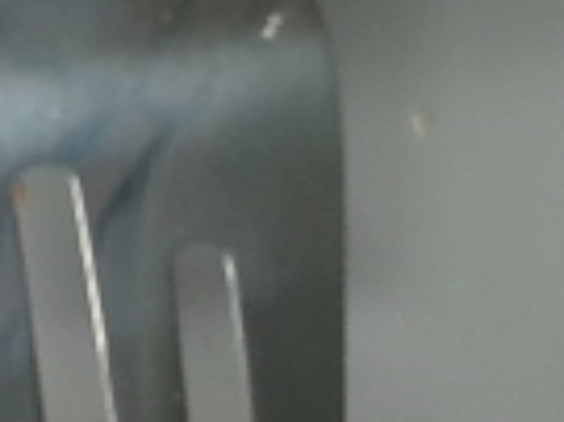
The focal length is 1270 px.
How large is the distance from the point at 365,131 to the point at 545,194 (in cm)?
2.9

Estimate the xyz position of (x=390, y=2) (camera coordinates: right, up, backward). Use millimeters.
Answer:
(13, 25, -154)

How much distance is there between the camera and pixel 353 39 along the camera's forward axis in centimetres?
15.6

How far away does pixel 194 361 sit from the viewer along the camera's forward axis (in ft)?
0.591

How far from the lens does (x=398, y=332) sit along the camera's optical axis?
18.5cm

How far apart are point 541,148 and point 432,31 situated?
2.5 centimetres

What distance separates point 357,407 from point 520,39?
62 mm

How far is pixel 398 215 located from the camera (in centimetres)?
17.3

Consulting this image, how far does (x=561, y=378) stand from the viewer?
0.645 ft

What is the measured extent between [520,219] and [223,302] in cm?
4.3

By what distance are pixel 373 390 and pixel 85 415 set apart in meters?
0.042

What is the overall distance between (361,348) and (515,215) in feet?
0.097

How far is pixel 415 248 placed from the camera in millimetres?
177

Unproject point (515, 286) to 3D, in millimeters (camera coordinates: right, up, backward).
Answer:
(33, -11, -184)

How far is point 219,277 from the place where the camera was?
17.3 centimetres

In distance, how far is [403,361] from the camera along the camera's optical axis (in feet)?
0.617

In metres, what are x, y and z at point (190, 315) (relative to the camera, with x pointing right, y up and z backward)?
(-0.012, -0.014, -0.175)

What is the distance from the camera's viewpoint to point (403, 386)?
0.191 m
